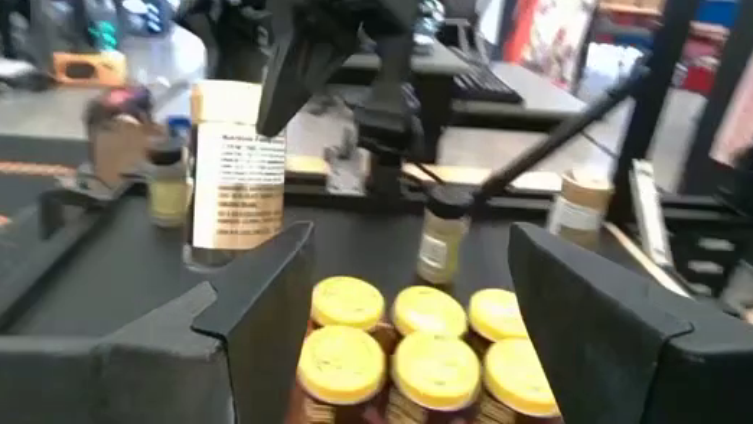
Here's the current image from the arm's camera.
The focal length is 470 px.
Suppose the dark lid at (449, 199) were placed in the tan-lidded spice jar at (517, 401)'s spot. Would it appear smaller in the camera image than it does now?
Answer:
No.
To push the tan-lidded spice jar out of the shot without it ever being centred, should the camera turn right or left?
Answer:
Left.
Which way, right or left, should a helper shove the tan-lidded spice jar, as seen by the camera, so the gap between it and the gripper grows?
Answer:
Right.
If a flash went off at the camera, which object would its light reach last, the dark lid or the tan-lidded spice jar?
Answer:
The dark lid.
